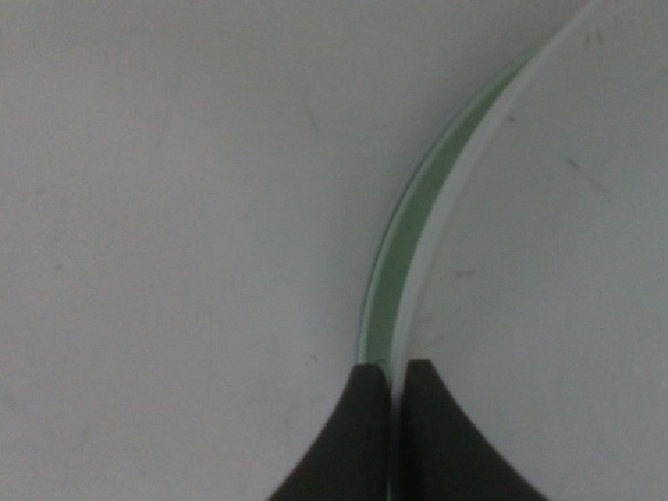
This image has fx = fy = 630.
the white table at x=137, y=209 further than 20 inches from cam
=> No.
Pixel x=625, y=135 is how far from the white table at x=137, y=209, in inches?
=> Around 4.7 inches.
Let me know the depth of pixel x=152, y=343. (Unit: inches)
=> Around 6.8 inches.
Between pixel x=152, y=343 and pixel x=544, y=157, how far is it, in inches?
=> Around 4.4 inches.
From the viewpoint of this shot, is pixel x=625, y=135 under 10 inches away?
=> Yes.
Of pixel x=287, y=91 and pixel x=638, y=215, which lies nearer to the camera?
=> Pixel x=638, y=215.
